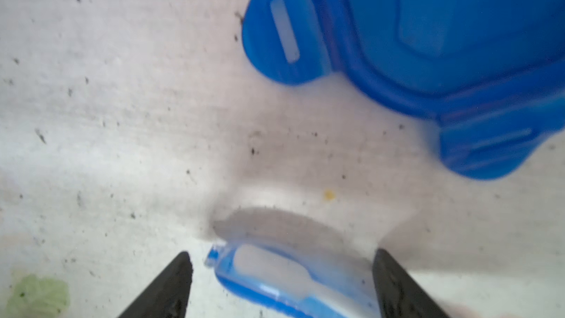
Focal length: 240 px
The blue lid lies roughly 10.3 centimetres from the fingertips.
